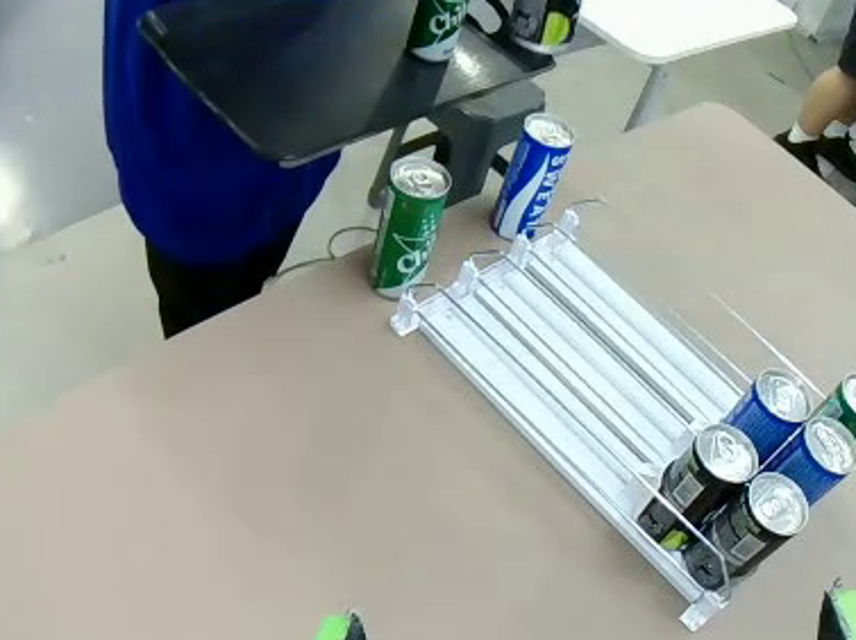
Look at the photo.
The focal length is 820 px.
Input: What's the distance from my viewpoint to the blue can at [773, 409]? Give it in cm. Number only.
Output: 61.9
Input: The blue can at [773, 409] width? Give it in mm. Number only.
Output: 61
